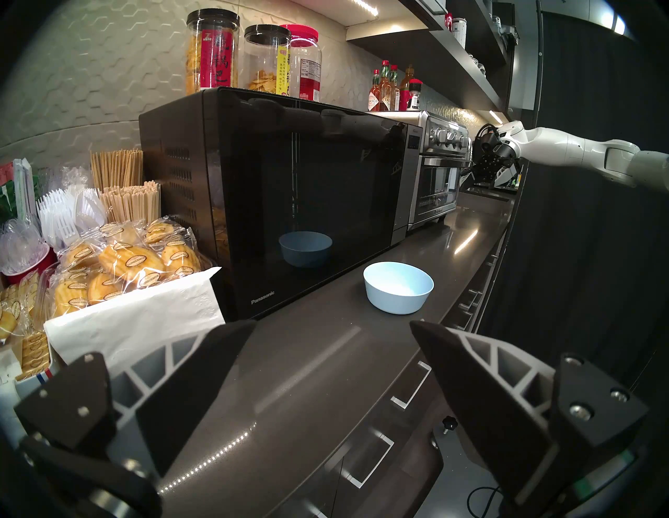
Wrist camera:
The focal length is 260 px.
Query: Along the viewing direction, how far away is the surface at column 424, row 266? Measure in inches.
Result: about 23.1 in
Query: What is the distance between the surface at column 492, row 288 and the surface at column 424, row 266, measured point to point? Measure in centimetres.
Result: about 79.9 cm
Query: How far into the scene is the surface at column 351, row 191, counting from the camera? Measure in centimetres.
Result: about 44.9 cm
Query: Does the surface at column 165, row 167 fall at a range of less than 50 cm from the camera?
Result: yes
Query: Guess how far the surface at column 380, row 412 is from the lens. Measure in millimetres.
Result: about 291 mm
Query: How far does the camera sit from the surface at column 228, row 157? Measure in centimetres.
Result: about 26.0 cm
